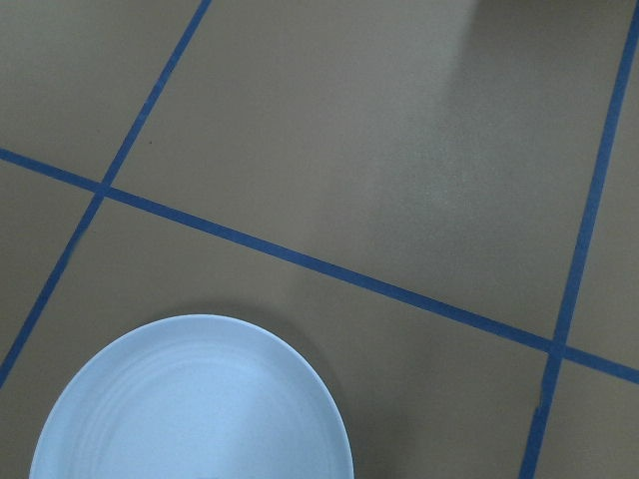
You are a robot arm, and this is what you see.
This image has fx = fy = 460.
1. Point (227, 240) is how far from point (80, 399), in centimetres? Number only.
16.2
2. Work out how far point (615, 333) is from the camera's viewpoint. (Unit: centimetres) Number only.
34.7
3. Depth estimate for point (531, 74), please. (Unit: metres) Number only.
0.412
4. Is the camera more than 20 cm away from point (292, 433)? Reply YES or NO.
YES
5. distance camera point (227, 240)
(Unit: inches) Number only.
15.4
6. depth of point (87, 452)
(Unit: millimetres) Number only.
341
